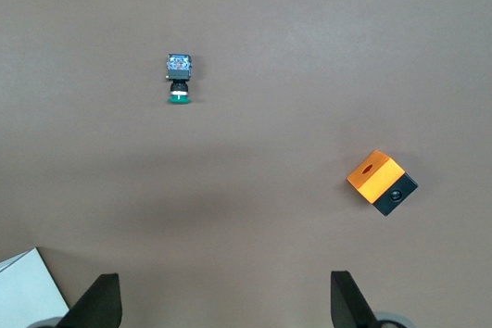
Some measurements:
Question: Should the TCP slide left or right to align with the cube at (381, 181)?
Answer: It's right for the cube at (381, 181).

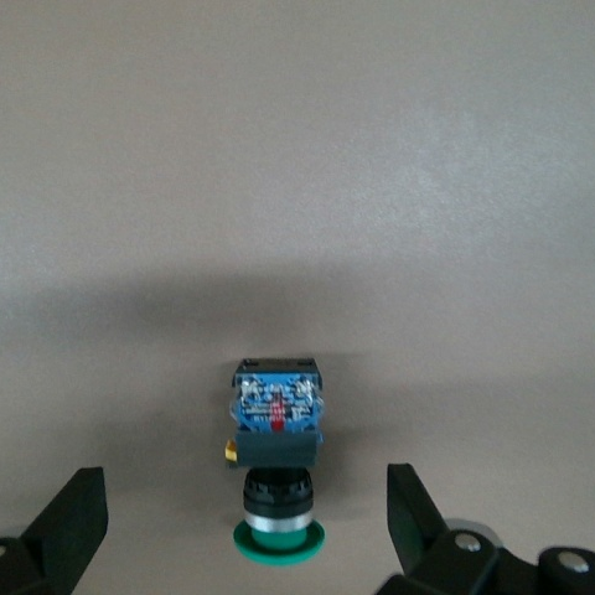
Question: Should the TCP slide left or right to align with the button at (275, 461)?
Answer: It's right for the button at (275, 461).

